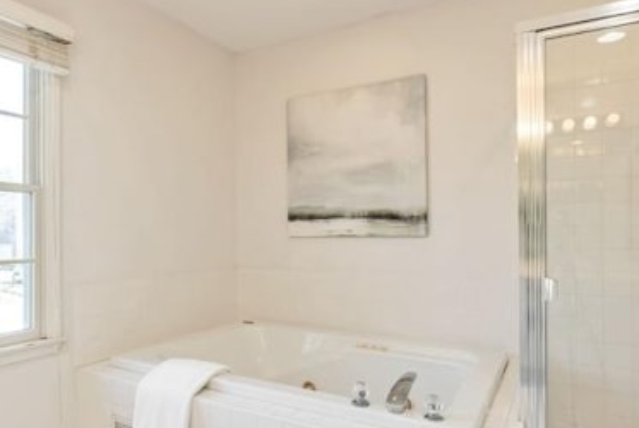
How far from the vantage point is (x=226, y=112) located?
3.14 meters

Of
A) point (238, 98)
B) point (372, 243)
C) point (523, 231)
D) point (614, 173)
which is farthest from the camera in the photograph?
point (238, 98)

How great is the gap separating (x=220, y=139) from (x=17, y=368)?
1.78m

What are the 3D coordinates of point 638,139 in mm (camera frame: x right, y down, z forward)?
(1425, -324, 2146)

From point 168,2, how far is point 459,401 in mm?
2418

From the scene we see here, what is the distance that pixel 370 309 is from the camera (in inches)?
105

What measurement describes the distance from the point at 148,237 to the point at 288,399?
133 cm

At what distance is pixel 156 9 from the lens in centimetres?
259

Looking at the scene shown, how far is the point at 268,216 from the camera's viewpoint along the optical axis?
3.05 meters

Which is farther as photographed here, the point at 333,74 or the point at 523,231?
the point at 333,74

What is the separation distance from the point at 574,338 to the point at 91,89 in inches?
100

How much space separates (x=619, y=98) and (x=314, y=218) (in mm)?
1637

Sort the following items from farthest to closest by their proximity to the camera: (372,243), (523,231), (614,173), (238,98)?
(238,98), (372,243), (614,173), (523,231)

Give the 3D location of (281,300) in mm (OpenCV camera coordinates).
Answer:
(-256, 580, 2970)

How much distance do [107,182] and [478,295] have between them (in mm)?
1992

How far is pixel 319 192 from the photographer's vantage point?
2854 millimetres

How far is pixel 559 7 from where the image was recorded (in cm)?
231

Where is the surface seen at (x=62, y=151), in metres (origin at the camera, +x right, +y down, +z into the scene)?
(-1.18, -0.28, 2.07)

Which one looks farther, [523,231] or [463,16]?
[463,16]

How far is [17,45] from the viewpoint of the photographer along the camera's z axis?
73.3 inches

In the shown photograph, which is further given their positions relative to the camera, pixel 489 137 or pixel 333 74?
pixel 333 74

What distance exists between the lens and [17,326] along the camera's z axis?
6.28 feet

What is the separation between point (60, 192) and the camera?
80.7 inches
